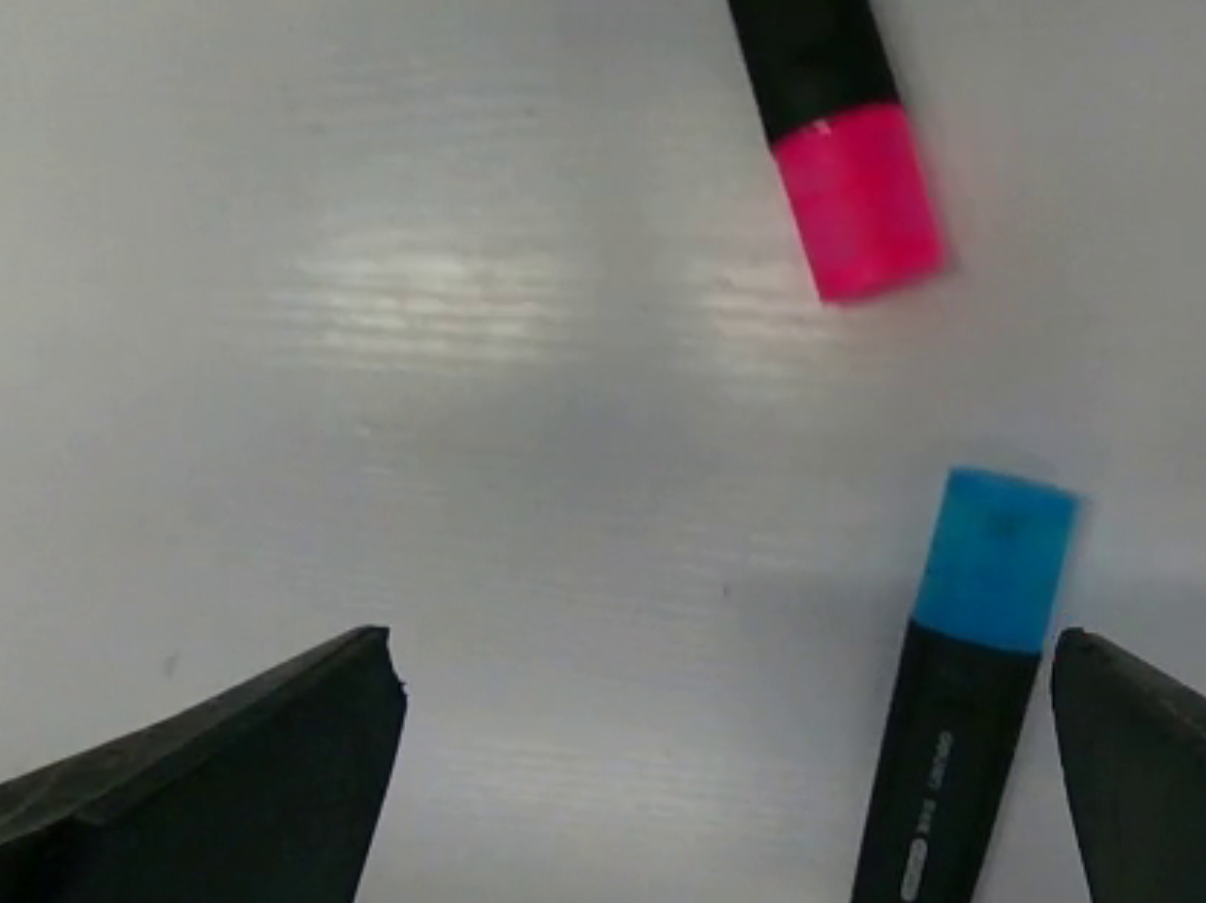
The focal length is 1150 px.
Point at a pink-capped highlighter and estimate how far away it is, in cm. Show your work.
Pixel: (835, 117)
Edges: (750, 71), (875, 32)
Apparent span = √((875 − 750)² + (71 − 32)²) = 131 px
True span ≈ 2.5 cm
Distance from the camera = focal length × true span / apparent span = 1150 × 2.5 / 131 = 21.9 cm
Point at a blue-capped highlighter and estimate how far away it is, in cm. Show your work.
Pixel: (1004, 535)
Edges: (894, 703), (1018, 735)
Apparent span = √((1018 − 894)² + (735 − 703)²) = 128 px
True span ≈ 2.5 cm
Distance from the camera = focal length × true span / apparent span = 1150 × 2.5 / 128 = 22.5 cm
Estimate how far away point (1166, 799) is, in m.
0.107
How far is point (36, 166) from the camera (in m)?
0.275
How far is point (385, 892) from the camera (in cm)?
27.7
